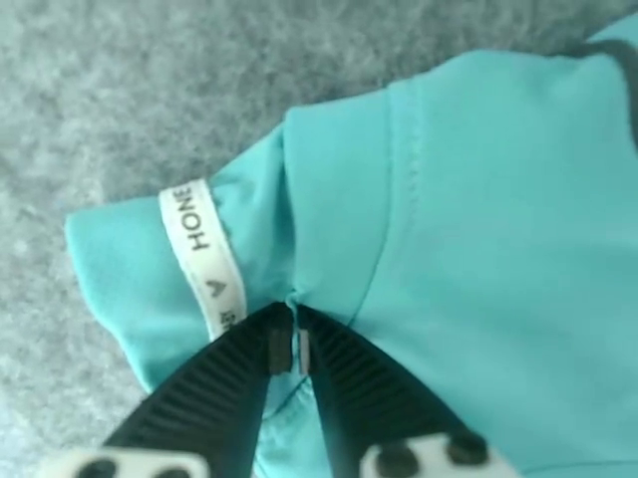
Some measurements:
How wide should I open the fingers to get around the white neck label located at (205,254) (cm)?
approximately 1.1 centimetres
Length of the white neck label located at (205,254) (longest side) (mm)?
approximately 36 millimetres
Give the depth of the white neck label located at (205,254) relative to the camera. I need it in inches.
approximately 3.9 inches
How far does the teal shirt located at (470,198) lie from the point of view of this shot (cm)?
approximately 9.9 centimetres
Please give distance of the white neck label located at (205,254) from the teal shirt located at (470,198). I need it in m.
approximately 0.059 metres
